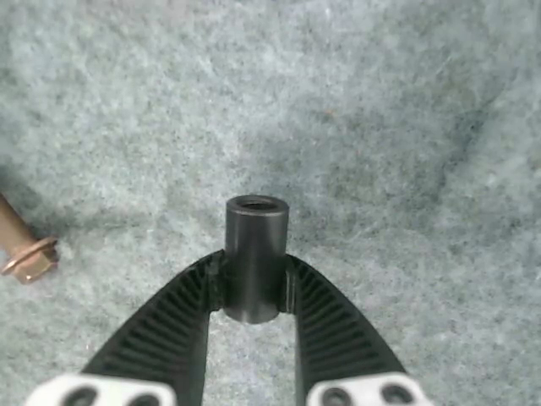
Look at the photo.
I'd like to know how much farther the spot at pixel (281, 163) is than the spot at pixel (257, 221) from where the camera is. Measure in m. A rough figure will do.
0.03 meters.

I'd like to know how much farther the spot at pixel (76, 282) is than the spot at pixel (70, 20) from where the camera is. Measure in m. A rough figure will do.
0.02 meters.

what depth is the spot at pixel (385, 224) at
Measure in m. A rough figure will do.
0.14 meters.

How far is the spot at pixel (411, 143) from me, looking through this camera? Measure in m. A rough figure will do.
0.13 meters.

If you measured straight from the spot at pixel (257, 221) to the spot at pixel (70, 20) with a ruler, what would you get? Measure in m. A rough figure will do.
0.09 meters.

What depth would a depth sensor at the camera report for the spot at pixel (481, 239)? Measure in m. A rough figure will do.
0.14 meters.

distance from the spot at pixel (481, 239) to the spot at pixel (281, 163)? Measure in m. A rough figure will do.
0.08 meters.

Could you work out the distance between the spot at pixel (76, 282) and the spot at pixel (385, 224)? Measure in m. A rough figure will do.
0.12 meters.

